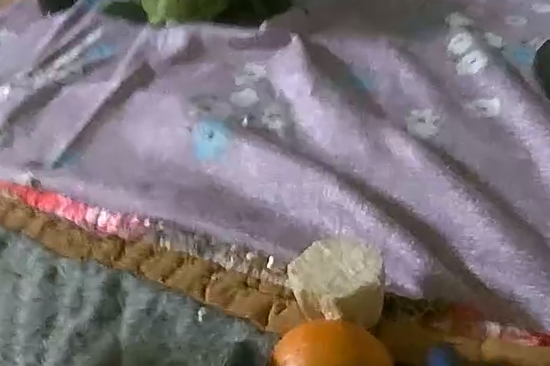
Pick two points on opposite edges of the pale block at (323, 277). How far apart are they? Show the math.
True size ≈ 2.7 cm
Opposite edges: (287, 272), (384, 288)
Size in the image = √((384 − 287)² + (288 − 272)²) = 98 px
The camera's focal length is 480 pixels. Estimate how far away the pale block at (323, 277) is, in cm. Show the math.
Depth = focal length × true size ÷ size in the image = 480 × 2.7 ÷ 98 = 13.2 cm
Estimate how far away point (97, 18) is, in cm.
36.6
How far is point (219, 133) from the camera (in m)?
0.213
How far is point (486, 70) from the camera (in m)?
0.246
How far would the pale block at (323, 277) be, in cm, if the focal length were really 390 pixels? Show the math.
Depth = focal length × true size ÷ size in the image = 390 × 2.7 ÷ 98 = 10.7 cm
